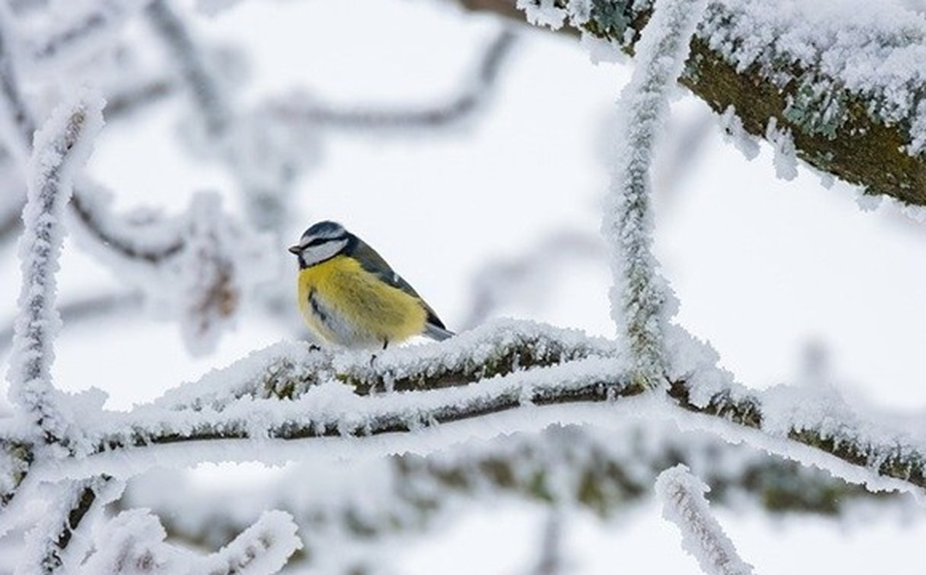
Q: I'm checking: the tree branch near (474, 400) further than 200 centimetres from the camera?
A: No
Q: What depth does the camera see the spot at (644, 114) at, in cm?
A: ~111.5 centimetres
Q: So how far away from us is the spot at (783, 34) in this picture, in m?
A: ~1.200 metres
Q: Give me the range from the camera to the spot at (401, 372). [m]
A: ~1.215 metres
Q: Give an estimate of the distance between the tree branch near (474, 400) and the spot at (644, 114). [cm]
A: ~17.9 centimetres
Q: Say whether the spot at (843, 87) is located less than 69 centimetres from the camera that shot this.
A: No
